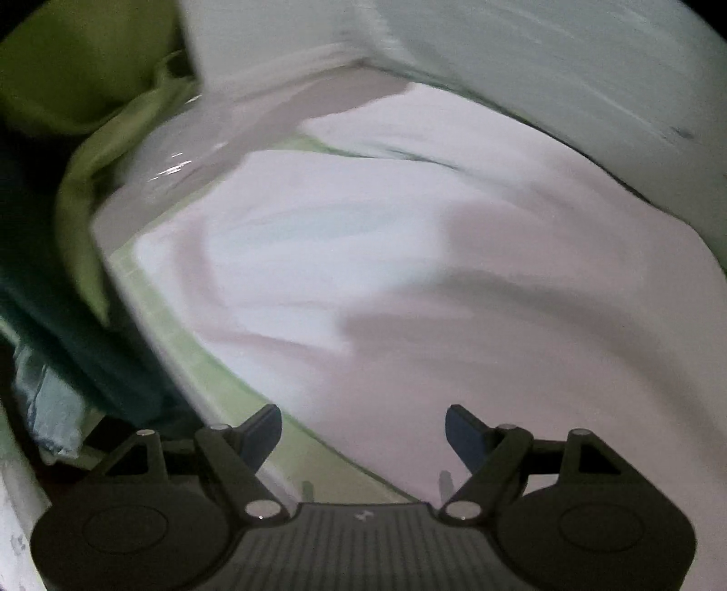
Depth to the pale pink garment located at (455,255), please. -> roughly 29.0 cm
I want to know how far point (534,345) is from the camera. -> roughly 24.1 cm
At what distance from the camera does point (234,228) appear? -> roughly 31.6 cm
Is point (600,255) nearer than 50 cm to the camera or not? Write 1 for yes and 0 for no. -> 1
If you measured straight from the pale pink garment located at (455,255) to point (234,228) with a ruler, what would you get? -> roughly 21.7 cm
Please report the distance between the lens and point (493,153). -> roughly 39.4 cm
